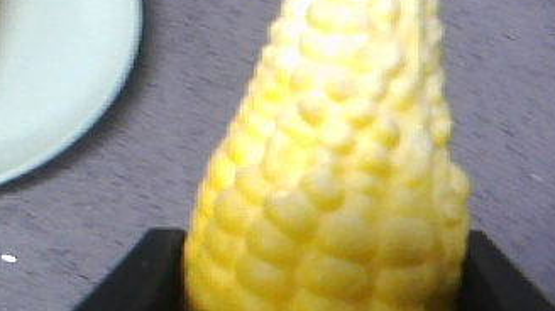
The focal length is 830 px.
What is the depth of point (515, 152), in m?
0.45
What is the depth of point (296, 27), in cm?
10.5
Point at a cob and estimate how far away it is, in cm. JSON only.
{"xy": [324, 254], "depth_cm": 9.4}
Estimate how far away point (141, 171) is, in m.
0.43
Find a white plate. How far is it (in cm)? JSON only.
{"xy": [56, 49], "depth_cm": 45.5}
